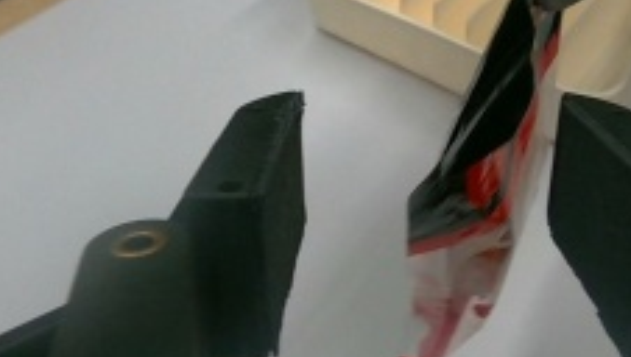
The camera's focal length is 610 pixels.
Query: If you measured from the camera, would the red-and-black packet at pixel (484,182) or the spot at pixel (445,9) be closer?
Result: The red-and-black packet at pixel (484,182)
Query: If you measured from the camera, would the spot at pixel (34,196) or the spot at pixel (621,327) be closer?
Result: The spot at pixel (621,327)
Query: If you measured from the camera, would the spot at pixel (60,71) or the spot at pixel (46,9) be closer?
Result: The spot at pixel (60,71)
